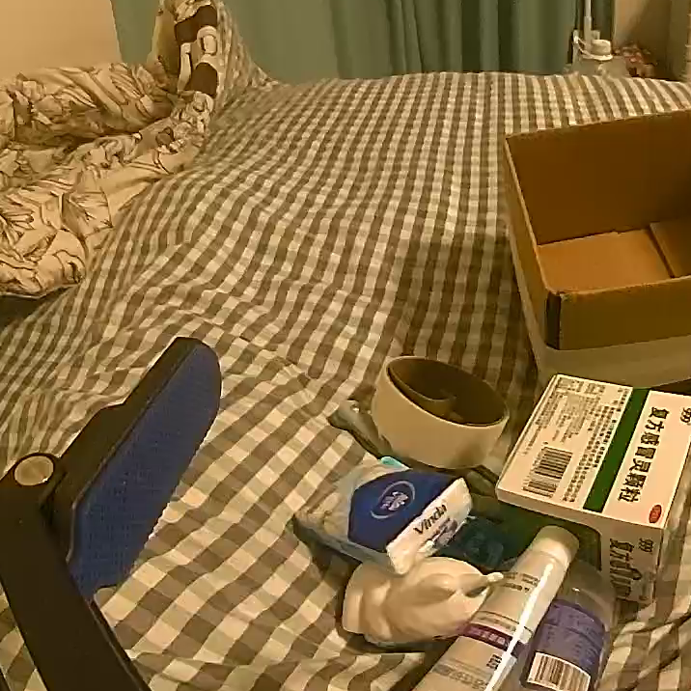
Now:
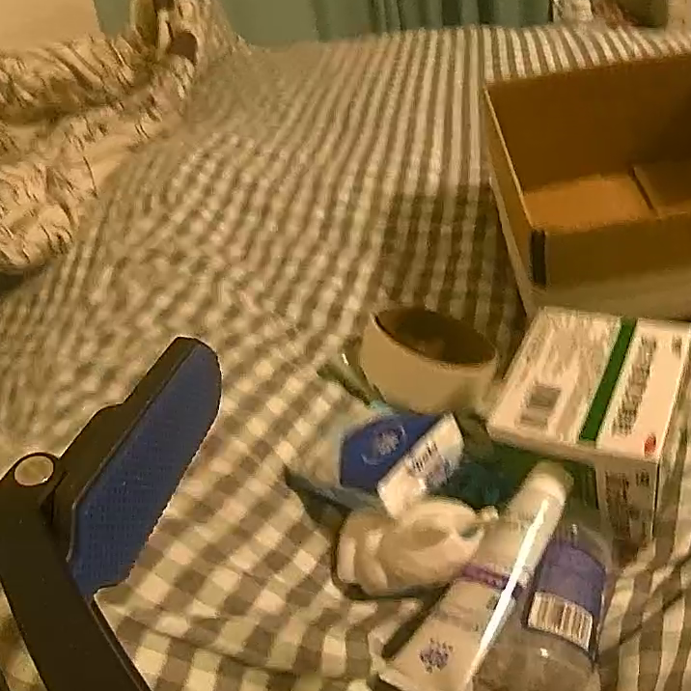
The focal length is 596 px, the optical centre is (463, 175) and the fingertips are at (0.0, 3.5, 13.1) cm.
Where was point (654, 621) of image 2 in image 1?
[651, 679]
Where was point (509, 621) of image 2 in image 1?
[508, 678]
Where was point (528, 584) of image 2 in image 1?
[529, 643]
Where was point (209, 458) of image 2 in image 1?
[219, 507]
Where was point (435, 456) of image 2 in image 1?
[444, 517]
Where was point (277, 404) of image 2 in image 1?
[287, 454]
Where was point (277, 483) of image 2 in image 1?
[285, 532]
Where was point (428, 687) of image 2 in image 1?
out of view
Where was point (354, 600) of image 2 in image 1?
[358, 651]
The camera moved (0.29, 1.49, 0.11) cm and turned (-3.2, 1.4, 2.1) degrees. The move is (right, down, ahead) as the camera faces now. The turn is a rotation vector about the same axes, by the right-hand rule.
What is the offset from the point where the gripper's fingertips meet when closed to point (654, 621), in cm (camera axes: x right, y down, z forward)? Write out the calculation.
In image 1: (651, 679)
Lens distortion: too large to triangulate
Depth by eye: about 18.9 cm
Right of the camera: about 8.0 cm
Down from the camera: about 18.8 cm
Offset = (right, down, depth) - fingertips = (8.0, 18.8, 18.9) - (0.0, 3.5, 13.1) = (8.0, 15.3, 5.8) cm
Between the fingers? no
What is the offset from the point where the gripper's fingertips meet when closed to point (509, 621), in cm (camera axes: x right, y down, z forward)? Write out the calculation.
In image 1: (508, 678)
Lens distortion: too large to triangulate
Depth by eye: about 17.1 cm
Right of the camera: about 1.6 cm
Down from the camera: about 16.2 cm
Offset = (right, down, depth) - fingertips = (1.6, 16.2, 17.1) - (0.0, 3.5, 13.1) = (1.6, 12.7, 4.0) cm
Between the fingers? no
